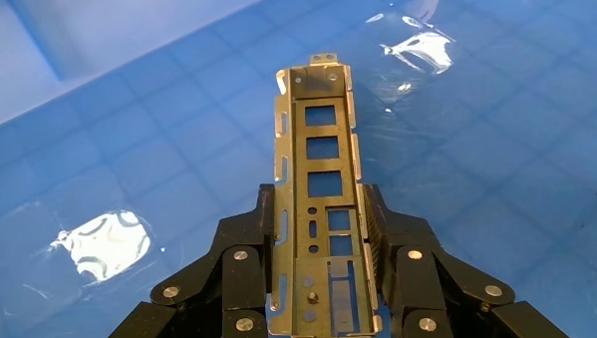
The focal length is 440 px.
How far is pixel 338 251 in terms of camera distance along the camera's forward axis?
0.584ft

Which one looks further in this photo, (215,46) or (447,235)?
(215,46)

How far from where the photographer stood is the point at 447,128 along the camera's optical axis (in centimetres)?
24.5

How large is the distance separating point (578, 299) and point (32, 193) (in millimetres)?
276

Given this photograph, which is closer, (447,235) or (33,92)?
(447,235)

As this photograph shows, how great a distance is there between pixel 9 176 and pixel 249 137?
0.141m

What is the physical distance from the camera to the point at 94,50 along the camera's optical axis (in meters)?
0.292

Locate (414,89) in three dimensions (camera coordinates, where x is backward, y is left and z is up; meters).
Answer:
(-0.266, -0.070, 0.048)

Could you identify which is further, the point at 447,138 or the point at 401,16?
the point at 401,16

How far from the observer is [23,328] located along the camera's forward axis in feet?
0.621

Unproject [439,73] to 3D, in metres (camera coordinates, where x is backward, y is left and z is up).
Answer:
(-0.274, -0.087, 0.059)

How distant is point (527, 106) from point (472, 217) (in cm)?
8.7

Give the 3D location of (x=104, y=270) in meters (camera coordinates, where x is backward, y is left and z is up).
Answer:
(-0.204, 0.094, -0.049)

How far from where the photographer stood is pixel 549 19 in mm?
298

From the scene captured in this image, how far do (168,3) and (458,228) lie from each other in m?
0.238

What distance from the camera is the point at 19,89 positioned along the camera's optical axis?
10.90 inches

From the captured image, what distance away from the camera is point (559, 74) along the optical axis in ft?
0.867

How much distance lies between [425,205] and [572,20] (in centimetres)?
18.6

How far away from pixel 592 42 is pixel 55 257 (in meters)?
0.338

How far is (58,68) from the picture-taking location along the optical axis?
28.1cm

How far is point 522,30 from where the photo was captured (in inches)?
11.54
